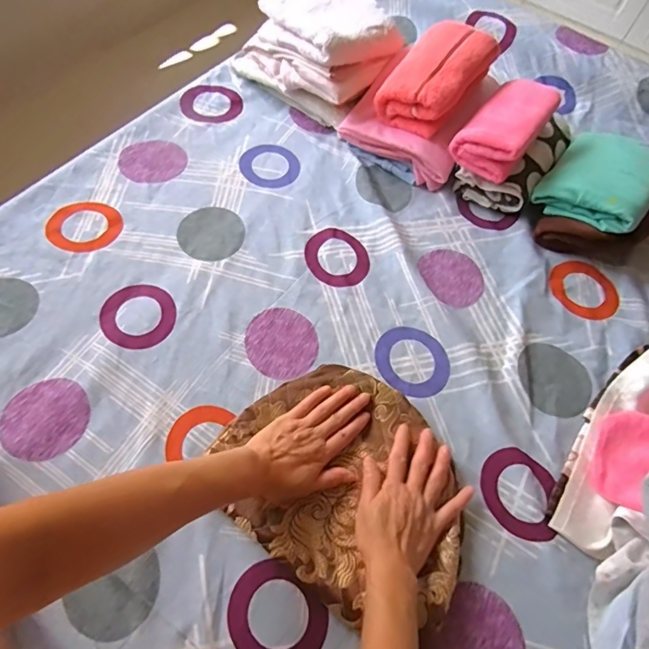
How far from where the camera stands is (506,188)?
2.107 feet

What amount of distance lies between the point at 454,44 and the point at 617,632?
2.366ft

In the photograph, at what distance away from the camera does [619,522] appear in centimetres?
47.0

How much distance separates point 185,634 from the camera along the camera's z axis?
16.65 inches

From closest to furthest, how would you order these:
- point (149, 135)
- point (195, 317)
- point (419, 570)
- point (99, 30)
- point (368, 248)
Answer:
1. point (419, 570)
2. point (195, 317)
3. point (368, 248)
4. point (149, 135)
5. point (99, 30)

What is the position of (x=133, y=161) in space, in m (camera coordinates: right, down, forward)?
(-0.289, -0.246, 0.688)

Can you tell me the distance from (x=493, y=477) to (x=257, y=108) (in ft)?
2.160

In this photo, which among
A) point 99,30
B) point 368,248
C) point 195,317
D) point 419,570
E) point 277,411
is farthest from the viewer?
point 99,30

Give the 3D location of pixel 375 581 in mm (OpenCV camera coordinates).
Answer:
(45, 224, 398)

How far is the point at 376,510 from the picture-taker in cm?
45.0

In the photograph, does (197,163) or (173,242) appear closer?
(173,242)

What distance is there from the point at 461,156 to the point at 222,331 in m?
0.408

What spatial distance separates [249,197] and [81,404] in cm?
35.9

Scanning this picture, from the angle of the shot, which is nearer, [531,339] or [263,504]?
[263,504]

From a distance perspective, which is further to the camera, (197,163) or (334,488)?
(197,163)

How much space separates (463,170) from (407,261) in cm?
16.9

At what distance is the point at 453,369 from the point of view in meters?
0.565

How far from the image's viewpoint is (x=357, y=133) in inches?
27.10

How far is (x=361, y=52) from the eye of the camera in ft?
2.241

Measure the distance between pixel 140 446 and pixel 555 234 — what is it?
599mm

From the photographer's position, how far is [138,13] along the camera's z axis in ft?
4.817

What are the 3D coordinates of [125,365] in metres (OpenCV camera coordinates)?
(-0.235, 0.049, 0.539)

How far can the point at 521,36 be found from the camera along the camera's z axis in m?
0.822
